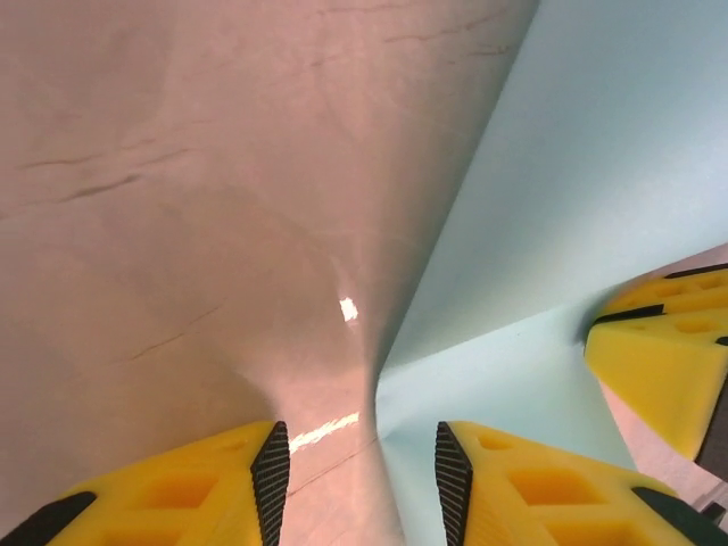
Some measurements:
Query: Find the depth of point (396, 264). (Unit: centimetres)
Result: Its depth is about 9.5cm.
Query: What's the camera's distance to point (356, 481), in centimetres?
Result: 11.7cm from the camera.
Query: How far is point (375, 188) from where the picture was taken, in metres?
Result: Roughly 0.085m.
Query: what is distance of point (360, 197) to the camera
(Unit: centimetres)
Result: 8.4cm or so.
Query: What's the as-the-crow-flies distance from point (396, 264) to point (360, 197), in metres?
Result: Somewhere around 0.018m.
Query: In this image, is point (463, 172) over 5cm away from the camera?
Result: yep
